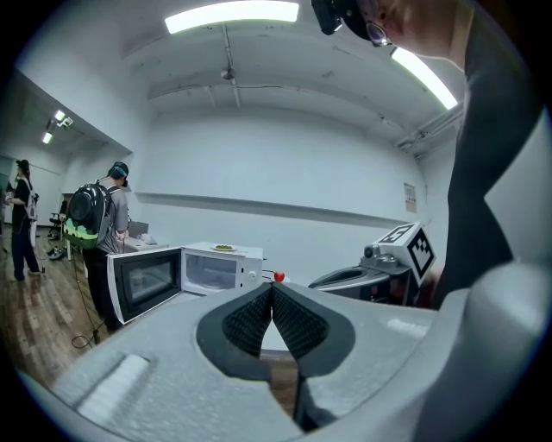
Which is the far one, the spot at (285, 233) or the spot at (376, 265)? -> The spot at (285, 233) is more distant.
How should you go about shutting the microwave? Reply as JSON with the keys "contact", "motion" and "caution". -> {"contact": "the outer part of the door, away from the hinge", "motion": "swing the door around its hinge until it meets the front of the body", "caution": "push gently so the body doesn't slide, and keep the gripper out of the closing gap"}
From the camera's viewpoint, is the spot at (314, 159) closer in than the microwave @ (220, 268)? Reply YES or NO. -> NO.
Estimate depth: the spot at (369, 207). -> Somewhere near 5.9 ft.
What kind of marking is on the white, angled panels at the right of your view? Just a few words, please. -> Black-and-white square fiducial markers
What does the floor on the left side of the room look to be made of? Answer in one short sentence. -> It looks like wood or wood-effect planks.
